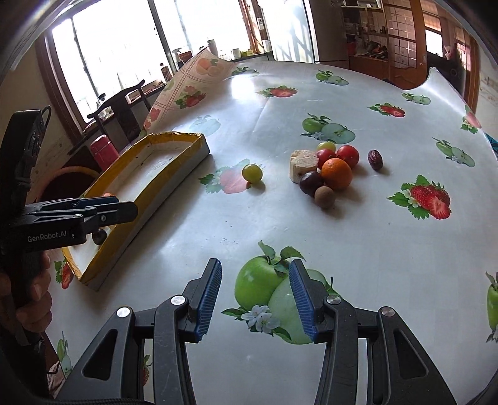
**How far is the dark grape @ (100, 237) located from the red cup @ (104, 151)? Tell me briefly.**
The distance is about 0.325 m.

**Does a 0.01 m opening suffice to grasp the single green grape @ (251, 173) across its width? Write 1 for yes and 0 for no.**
0

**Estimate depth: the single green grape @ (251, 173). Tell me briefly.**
0.232 m.

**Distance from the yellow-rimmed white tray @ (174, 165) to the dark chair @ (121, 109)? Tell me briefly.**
Roughly 1.180 m in a straight line.

